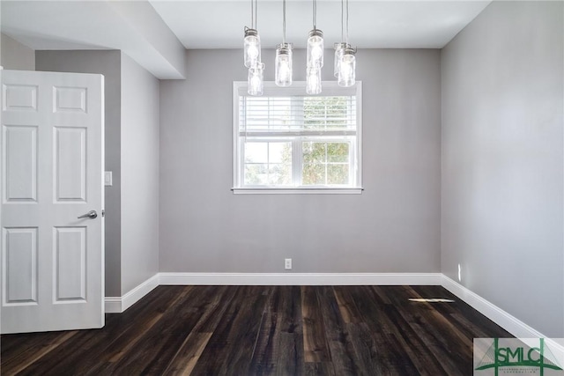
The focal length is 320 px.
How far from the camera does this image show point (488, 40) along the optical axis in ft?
9.32

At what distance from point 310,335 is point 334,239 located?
142 cm

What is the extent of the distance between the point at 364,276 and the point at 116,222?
106 inches

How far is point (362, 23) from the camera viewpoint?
315 cm

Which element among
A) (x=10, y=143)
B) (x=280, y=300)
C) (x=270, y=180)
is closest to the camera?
(x=10, y=143)

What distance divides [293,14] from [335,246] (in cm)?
246

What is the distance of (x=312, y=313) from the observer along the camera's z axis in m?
2.90

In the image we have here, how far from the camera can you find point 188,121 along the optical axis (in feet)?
12.3

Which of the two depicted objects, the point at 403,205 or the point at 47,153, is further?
the point at 403,205

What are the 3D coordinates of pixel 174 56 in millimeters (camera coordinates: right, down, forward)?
(-1117, -1370, 3375)

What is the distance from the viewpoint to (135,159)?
10.6 ft

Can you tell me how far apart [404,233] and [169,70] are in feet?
10.4

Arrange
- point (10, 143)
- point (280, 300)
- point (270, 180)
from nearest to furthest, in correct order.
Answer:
point (10, 143) → point (280, 300) → point (270, 180)

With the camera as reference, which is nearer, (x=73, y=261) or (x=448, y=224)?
(x=73, y=261)

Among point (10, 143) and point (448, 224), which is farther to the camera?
point (448, 224)

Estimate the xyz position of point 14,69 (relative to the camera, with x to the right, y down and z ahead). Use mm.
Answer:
(-2284, -1016, 2762)

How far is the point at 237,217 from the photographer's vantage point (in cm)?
376

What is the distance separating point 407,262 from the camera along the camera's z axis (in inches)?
147

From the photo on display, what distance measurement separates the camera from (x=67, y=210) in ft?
8.42

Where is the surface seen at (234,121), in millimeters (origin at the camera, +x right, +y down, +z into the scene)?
(-547, -767, 3754)

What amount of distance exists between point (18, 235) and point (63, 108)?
3.44 feet

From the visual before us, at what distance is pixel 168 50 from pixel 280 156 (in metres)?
1.61

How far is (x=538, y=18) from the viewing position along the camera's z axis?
2264mm
